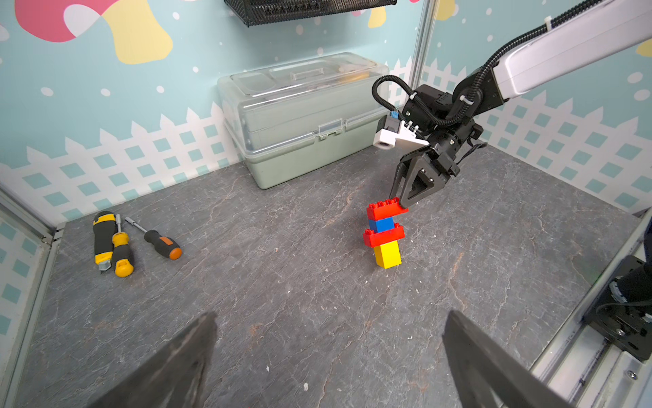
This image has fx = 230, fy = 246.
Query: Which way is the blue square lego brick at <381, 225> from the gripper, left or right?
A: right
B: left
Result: A
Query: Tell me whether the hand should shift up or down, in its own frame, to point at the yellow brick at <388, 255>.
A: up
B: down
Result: B
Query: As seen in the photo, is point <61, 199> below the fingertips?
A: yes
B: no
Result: B
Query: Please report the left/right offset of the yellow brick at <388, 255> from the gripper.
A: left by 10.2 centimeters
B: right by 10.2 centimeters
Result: B
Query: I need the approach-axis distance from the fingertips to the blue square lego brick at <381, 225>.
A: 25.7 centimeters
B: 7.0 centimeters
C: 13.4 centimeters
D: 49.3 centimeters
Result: A
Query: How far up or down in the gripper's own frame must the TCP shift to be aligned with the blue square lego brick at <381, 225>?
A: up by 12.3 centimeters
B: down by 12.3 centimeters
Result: B
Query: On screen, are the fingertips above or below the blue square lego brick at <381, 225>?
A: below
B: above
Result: A
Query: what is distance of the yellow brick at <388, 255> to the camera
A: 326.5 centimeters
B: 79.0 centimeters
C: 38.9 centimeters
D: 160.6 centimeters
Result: C
